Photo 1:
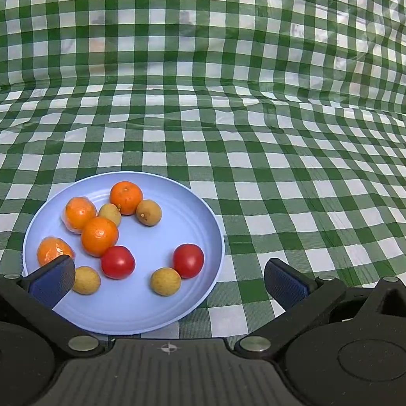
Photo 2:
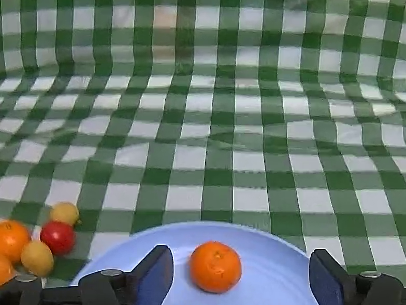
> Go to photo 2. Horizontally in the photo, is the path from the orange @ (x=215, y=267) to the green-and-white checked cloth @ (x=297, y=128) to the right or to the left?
Right
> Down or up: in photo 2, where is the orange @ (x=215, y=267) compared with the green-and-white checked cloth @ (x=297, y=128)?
Down
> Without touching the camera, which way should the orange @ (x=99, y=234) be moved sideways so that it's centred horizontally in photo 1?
Right
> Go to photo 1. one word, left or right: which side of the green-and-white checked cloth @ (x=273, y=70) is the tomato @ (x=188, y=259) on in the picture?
Left
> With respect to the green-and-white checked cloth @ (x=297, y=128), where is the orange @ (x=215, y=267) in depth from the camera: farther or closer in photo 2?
Closer
